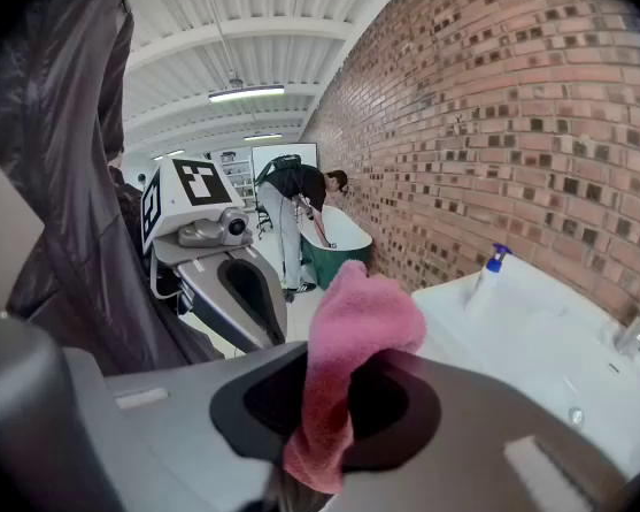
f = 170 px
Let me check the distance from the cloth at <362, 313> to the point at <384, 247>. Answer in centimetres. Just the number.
139.4

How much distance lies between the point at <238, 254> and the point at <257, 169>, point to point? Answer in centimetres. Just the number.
336.1

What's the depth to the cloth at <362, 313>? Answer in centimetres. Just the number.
7.7

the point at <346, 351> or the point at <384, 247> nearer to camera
point at <346, 351>

